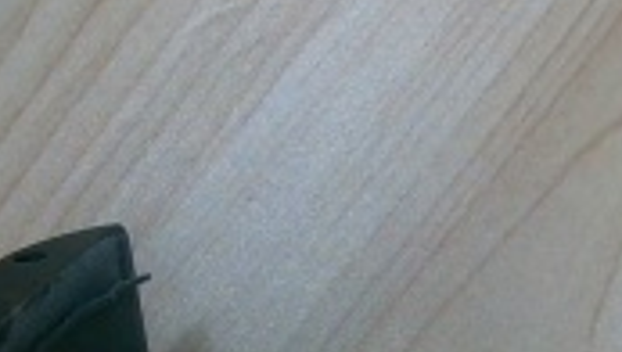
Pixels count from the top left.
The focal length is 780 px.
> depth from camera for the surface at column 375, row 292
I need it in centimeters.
about 9.9 centimetres
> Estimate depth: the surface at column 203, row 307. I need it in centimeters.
about 10.3 centimetres
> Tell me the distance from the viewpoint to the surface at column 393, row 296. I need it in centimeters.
about 9.9 centimetres
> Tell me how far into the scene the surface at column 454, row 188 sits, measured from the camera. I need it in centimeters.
about 10.5 centimetres
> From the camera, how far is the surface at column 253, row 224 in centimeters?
about 10.7 centimetres
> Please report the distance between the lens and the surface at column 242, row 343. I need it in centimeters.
about 9.9 centimetres
